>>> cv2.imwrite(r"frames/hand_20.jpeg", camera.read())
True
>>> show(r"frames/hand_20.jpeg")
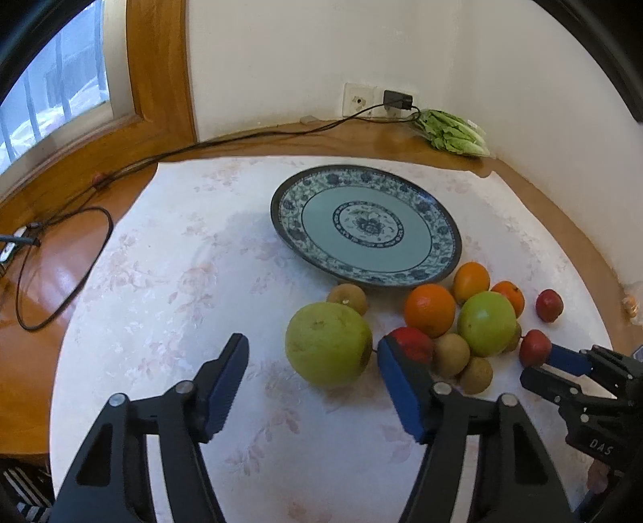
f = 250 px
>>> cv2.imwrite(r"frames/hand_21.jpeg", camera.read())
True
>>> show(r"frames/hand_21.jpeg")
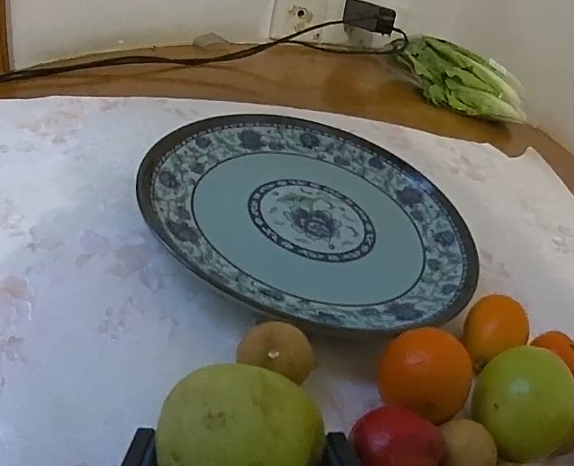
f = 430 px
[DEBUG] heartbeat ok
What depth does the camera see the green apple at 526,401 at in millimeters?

122mm.

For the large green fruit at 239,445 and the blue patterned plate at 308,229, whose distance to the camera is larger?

The blue patterned plate.

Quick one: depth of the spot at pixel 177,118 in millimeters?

299mm.

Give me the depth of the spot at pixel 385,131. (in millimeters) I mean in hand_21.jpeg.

361mm.

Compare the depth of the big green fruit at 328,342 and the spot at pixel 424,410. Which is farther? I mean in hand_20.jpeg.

The big green fruit at 328,342.

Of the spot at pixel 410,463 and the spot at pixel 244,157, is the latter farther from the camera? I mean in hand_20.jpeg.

Yes.

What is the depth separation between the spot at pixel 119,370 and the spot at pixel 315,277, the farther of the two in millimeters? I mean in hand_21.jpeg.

54mm.

